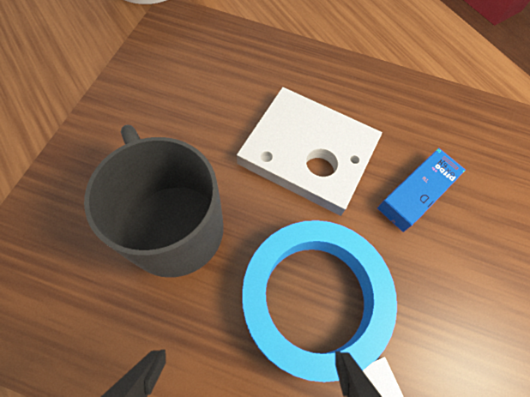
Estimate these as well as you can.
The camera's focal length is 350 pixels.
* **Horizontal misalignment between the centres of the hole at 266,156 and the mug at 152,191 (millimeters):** 94
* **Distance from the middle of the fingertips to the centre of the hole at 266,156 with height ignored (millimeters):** 152
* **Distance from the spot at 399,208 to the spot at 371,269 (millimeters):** 58
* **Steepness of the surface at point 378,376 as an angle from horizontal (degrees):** 0
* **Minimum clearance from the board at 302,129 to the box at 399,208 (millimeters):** 24
